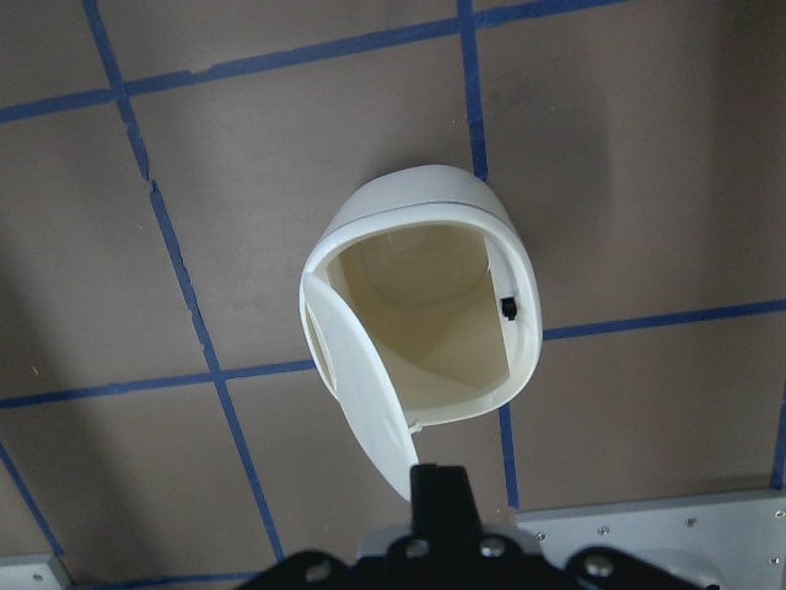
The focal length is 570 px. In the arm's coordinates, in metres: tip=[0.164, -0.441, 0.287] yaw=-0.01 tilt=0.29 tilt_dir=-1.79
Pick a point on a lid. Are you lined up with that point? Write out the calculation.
Lid: at (366, 396)
Going straight down, the gripper lands at: (435, 234)
Error right in the image ≈ -0.031 m
Error up in the image ≈ -0.017 m
Image right, in the arm's axes = (cos(yaw), sin(yaw)) = (cos(-0.01), sin(-0.01)) = (1.000, -0.010)
Image up, in the arm's axes = (-sin(yaw), cos(yaw)) = (0.010, 1.000)
Move = error right · image right + error up · image up = -0.031 · (1.000, -0.010) + (-0.017) · (0.010, 1.000) = (-0.031, -0.017) m
Goal = tip + move = (0.164, -0.441) + (-0.031, -0.017) = (0.133, -0.458) m
Length of the move = √((-0.031)² + (-0.017)²) = 0.035 m
Lined up (within 0.02 m)? 0.035 ≥ 0.02, so no
